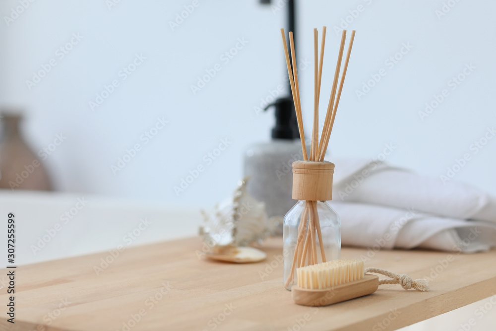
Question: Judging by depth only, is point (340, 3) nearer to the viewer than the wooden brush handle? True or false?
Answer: False.

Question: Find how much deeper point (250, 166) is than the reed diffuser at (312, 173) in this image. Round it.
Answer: 16 in.

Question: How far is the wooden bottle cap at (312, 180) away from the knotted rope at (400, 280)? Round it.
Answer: 5 in.

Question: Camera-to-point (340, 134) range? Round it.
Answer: 66 in.

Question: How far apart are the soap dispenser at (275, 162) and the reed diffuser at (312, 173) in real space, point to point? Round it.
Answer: 15 in.

